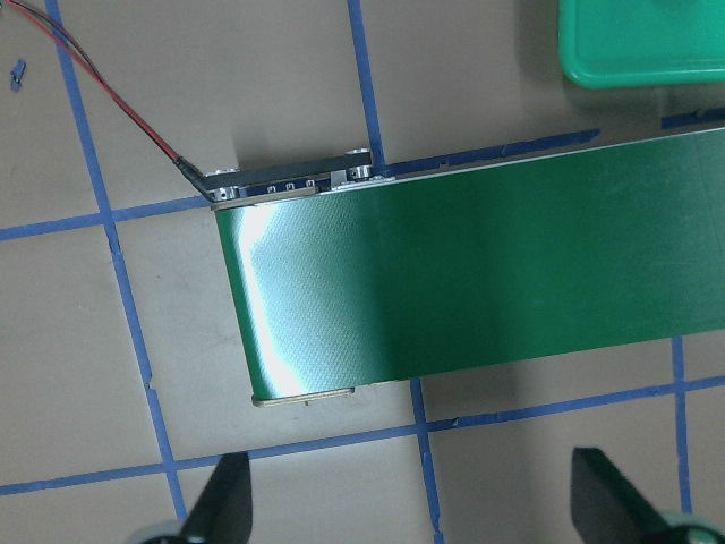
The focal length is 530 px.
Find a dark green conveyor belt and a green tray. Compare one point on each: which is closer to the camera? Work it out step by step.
Dark green conveyor belt: pixel (585, 249), depth ~ 38.6 cm
Green tray: pixel (615, 42), depth ~ 42.5 cm
Comparison: 38.6 < 42.5
Closer: dark green conveyor belt
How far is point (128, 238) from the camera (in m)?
0.455
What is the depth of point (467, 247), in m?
0.386
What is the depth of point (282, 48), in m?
0.428
